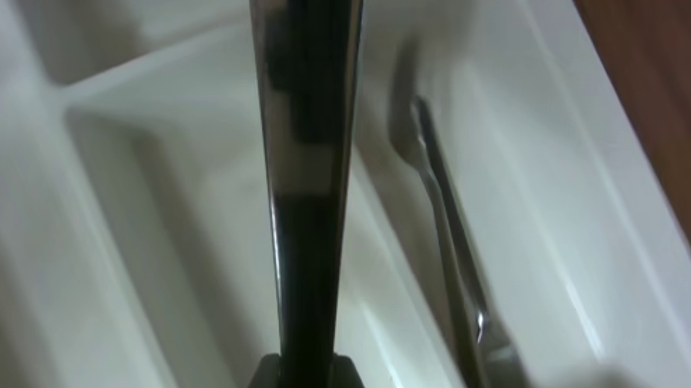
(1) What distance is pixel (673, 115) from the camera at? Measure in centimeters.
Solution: 27.4 centimeters
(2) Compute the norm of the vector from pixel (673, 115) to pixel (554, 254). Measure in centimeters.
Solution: 10.8 centimeters
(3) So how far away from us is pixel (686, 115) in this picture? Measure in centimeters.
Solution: 27.5 centimeters
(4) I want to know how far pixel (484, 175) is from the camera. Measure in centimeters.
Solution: 24.9 centimeters
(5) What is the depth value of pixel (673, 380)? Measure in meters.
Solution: 0.214 meters
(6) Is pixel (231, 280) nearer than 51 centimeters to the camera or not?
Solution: yep
